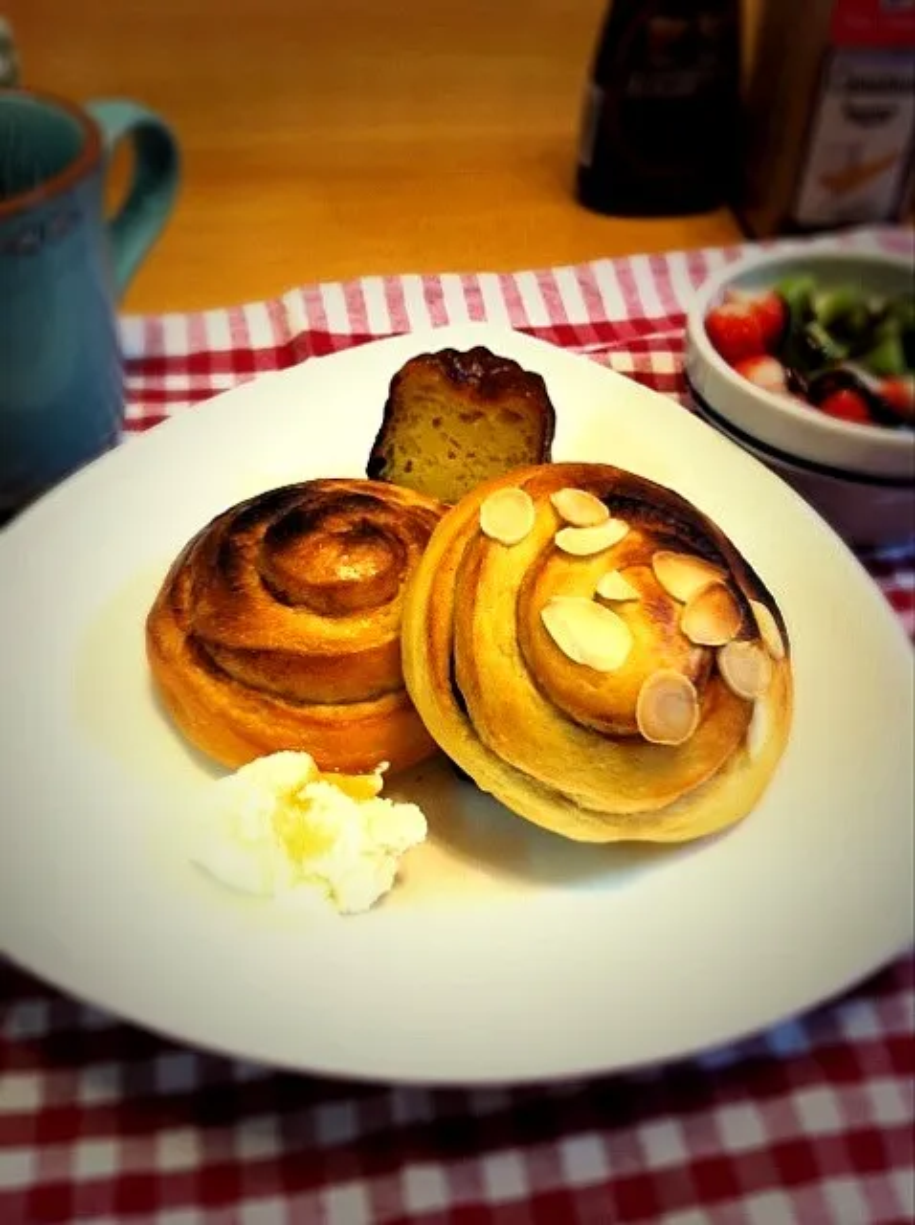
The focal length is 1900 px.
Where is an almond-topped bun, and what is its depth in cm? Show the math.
Pixel: (598, 655)
Endpoints: (441, 521), (758, 797)
Size in the image = √((758 - 441)² + (797 - 521)²) = 420 px
True size ≈ 9.6 cm
Depth = focal length · true size / size in the image = 1900 · 9.6 / 420 = 43.4 cm
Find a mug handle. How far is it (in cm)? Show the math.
Pixel: (142, 182)
Endpoints: (123, 291), (134, 102)
Size in the image = √((134 - 123)² + (291 - 102)²) = 189 px
True size ≈ 5.8 cm
Depth = focal length · true size / size in the image = 1900 · 5.8 / 189 = 58.3 cm
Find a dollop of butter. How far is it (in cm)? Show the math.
Pixel: (307, 833)
Endpoints: (201, 824), (422, 841)
Size in the image = √((422 - 201)² + (841 - 824)²) = 222 px
True size ≈ 5.0 cm
Depth = focal length · true size / size in the image = 1900 · 5.0 / 222 = 42.8 cm
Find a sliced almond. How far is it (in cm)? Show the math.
Pixel: (586, 632)
Endpoints: (544, 605), (626, 657)
Size in the image = √((626 - 544)² + (657 - 605)²) = 97 px
True size ≈ 2.2 cm
Depth = focal length · true size / size in the image = 1900 · 2.2 / 97 = 43.1 cm
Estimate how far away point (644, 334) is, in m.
0.65
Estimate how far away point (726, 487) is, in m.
0.53
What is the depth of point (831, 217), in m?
0.70
